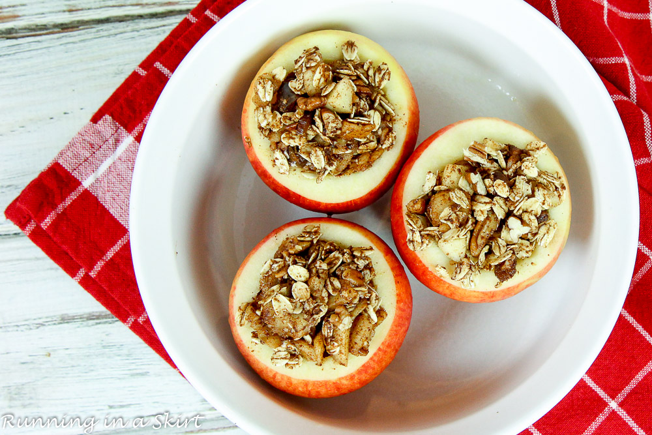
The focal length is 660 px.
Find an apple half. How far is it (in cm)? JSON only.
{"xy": [486, 229], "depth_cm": 27.7}
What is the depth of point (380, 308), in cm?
28.6
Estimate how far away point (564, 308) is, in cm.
31.9
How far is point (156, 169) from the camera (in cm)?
30.2
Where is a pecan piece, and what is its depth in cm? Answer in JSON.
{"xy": [483, 233], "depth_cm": 27.7}
